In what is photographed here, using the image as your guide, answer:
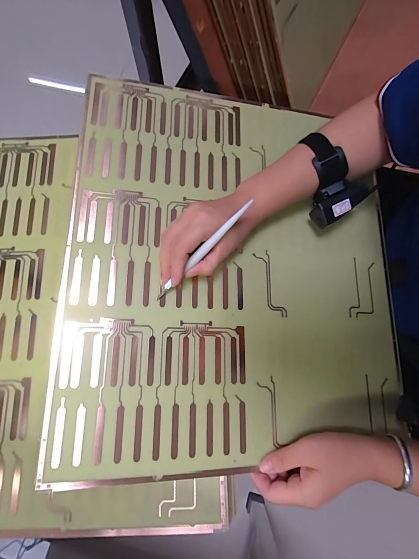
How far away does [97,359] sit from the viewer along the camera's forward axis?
307 mm

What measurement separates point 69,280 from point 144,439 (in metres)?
0.189

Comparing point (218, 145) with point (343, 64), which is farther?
point (343, 64)

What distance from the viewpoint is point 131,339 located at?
31.9 centimetres

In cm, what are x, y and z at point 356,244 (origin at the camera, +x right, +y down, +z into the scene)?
(21.5, -5.1, 41.9)

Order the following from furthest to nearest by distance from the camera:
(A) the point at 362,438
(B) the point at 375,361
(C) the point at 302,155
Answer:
(B) the point at 375,361 > (C) the point at 302,155 > (A) the point at 362,438

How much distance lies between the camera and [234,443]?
321mm

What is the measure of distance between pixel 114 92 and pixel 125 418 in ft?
1.329

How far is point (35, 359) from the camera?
0.341 m

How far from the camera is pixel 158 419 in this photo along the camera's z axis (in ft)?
1.012

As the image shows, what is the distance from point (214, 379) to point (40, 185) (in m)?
0.346

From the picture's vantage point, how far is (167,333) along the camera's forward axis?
329 millimetres

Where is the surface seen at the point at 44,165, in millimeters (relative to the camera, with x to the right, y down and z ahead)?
(-230, -159, 401)

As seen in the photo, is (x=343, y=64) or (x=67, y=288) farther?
(x=343, y=64)

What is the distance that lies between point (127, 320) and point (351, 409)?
0.296m

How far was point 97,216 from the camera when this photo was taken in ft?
1.127

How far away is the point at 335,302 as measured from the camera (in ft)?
1.282

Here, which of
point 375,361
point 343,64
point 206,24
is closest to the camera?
point 375,361

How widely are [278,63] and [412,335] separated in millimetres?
512

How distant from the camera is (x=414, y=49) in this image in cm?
73.0

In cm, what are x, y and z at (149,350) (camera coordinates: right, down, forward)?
(-6.7, 7.9, 32.0)

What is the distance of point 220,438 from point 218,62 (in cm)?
60.6

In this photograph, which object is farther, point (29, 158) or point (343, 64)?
point (343, 64)
